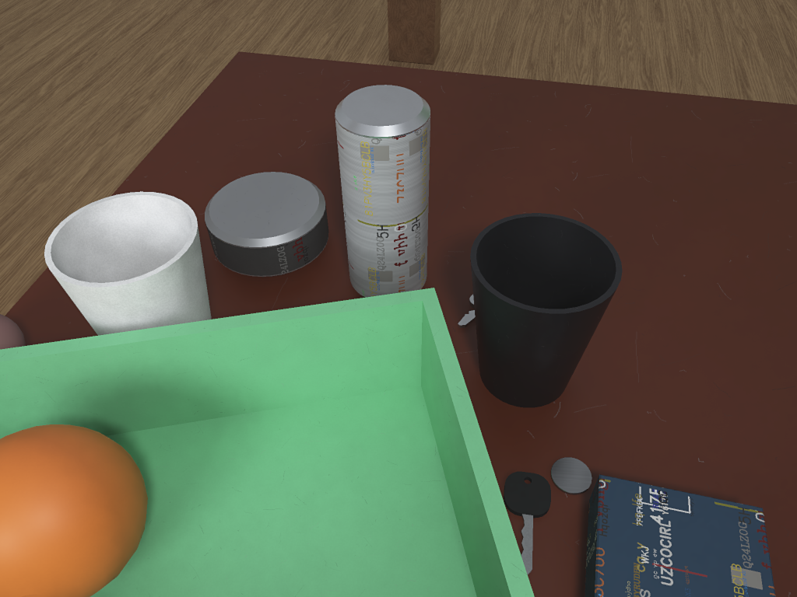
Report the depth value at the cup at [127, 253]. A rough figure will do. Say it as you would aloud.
Thirty-eight centimetres
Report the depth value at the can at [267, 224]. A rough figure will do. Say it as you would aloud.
Forty-five centimetres
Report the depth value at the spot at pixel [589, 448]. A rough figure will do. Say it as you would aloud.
Thirty-six centimetres
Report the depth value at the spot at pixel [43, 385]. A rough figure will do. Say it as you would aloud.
Thirty-three centimetres
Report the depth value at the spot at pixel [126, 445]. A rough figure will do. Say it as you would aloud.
Thirty-seven centimetres
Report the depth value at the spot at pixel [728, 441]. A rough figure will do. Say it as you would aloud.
Thirty-seven centimetres
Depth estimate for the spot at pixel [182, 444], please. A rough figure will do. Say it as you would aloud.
Thirty-six centimetres
